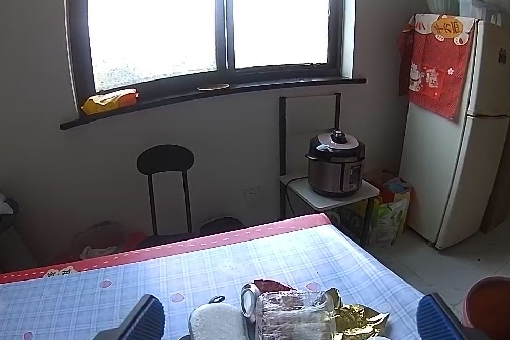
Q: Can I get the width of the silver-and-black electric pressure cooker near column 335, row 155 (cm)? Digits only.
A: 25.6
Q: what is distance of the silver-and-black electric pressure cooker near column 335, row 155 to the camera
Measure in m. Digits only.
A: 1.369
